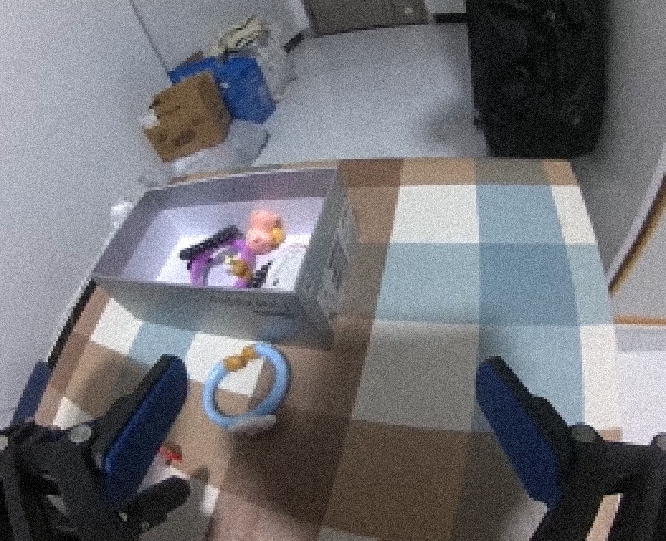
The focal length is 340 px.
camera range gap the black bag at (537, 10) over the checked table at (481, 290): 3.4 cm
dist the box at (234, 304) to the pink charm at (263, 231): 8.7 cm
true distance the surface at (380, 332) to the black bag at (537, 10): 35.2 cm
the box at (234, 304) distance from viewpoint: 17.7 cm
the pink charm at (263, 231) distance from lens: 25.0 cm
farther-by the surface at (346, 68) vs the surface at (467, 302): 133.0 cm
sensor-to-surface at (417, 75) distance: 130.3 cm
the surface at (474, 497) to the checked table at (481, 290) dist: 12.0 cm
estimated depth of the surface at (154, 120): 95.5 cm
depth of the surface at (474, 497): 12.8 cm
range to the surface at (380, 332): 20.0 cm
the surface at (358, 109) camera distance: 121.6 cm
